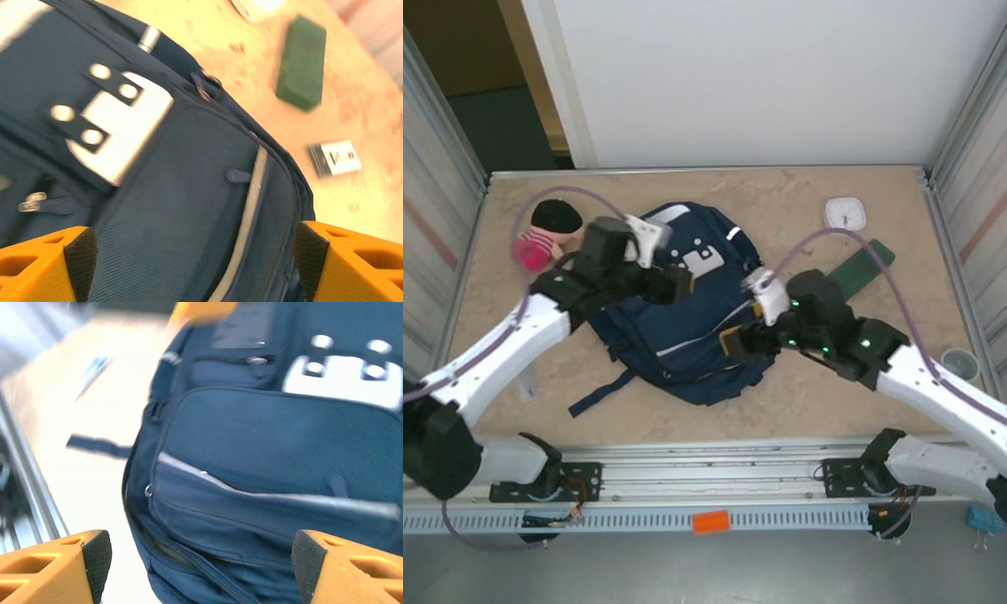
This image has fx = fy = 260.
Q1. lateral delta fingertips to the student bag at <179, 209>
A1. 11 mm left.

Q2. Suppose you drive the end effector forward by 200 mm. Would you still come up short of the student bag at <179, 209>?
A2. No.

